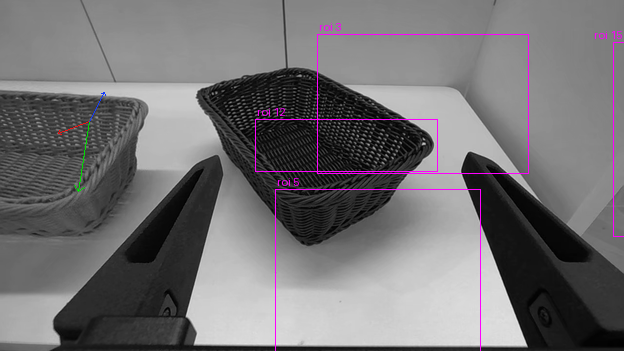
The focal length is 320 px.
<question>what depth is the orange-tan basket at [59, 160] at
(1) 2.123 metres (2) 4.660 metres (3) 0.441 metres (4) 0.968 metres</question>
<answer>3</answer>
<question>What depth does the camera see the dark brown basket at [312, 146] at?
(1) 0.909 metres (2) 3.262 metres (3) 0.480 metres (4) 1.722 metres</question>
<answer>3</answer>
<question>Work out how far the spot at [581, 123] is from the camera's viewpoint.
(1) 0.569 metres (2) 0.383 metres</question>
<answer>2</answer>
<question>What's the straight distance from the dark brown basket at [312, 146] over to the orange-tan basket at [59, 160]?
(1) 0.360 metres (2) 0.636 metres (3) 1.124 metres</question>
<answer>1</answer>
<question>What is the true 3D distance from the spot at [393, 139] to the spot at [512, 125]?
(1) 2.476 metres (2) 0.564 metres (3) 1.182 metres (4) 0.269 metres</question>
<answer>4</answer>
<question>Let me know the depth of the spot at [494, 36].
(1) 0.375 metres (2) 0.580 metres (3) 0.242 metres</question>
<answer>2</answer>
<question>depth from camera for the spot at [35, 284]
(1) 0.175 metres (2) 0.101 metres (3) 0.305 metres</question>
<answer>3</answer>
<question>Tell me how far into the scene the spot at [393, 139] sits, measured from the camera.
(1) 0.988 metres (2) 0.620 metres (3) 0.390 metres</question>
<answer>3</answer>
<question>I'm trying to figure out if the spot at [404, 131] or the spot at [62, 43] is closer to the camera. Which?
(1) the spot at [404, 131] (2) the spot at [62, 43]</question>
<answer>1</answer>
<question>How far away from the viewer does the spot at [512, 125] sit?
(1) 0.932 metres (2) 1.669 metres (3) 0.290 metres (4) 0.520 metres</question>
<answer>4</answer>
